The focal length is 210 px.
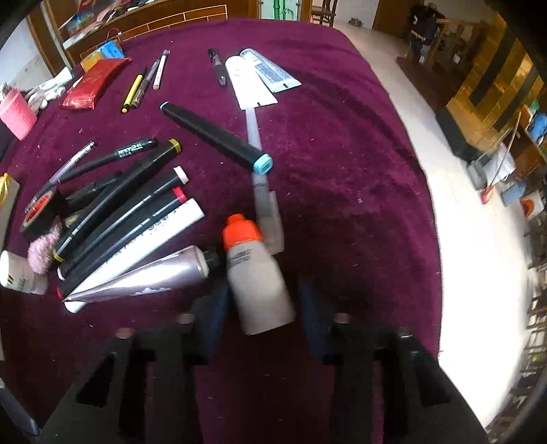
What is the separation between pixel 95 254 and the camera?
120 millimetres

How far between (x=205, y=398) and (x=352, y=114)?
0.889 ft

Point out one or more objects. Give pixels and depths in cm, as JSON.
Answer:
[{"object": "silver tube", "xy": [144, 277], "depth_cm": 11.3}, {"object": "purple worktop", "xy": [342, 143], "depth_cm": 16.9}, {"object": "small grey bottle", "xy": [260, 283], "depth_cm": 10.6}]

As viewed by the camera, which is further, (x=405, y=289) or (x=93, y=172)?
(x=93, y=172)

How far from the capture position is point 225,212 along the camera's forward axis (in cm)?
14.7

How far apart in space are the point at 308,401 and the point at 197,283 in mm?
108

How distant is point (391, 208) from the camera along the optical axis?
0.462ft

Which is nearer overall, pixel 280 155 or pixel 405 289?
pixel 405 289

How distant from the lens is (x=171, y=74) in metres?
0.23

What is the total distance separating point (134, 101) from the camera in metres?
0.19

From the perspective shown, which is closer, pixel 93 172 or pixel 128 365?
pixel 128 365

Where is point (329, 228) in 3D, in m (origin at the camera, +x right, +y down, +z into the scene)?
(0.046, 0.002, 0.141)

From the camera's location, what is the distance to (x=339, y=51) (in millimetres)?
250

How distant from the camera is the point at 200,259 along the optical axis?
119mm

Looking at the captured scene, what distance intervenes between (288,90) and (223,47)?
0.18 meters

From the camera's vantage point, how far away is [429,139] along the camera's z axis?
1.17 meters

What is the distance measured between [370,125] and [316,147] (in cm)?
6.9

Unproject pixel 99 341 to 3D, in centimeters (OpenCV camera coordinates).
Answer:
(-12.7, 9.1, 10.8)
